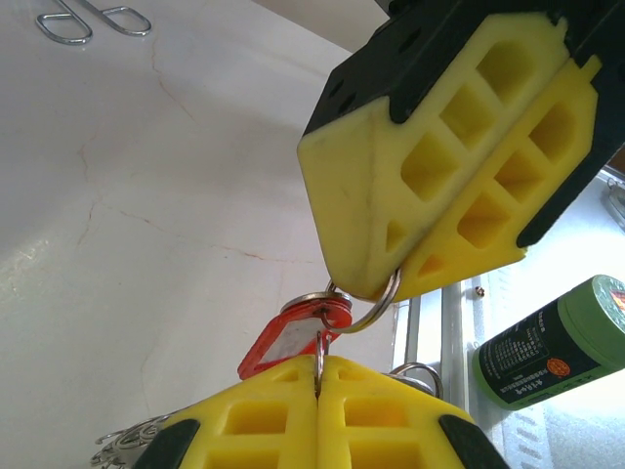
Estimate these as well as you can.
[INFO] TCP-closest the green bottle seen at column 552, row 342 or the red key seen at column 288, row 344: red key
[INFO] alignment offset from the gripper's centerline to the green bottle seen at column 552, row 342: right: 0.140 m, down: 0.084 m
